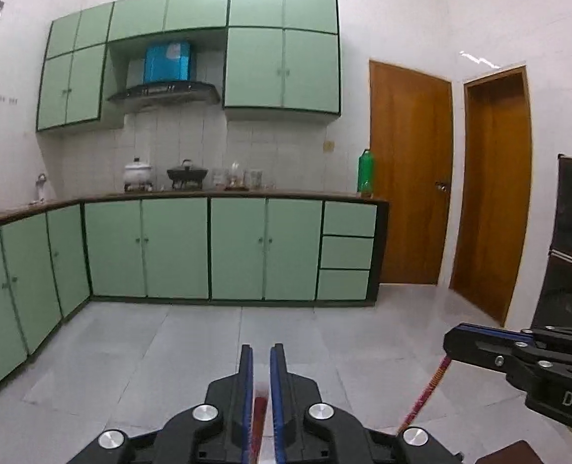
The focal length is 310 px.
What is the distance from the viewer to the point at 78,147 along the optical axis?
218.1 cm

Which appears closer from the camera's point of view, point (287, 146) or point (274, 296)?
point (274, 296)

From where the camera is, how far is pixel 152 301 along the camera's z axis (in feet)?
6.499

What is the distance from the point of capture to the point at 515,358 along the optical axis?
0.361ft

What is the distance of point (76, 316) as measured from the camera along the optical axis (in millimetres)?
1634

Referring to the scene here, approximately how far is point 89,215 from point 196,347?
1.204m

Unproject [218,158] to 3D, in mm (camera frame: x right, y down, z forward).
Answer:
(-521, -595, 2351)

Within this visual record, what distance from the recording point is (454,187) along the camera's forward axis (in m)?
2.552

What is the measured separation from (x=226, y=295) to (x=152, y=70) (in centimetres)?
177.0

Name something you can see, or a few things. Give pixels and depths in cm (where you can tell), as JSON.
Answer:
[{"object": "red-topped wooden chopstick", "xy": [256, 453]}, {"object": "tiled floor", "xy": [161, 359], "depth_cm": 133.3}]

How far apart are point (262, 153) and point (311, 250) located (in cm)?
90.5

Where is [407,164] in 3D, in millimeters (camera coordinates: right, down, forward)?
(1069, -622, 2513)

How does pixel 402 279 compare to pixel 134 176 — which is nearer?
pixel 134 176

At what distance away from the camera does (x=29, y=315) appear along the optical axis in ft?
3.680

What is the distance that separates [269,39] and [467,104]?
1.866m

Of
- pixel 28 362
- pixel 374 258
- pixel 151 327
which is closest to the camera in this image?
pixel 28 362

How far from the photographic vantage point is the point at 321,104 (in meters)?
1.937

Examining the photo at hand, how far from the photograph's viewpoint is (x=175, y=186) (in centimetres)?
211.6
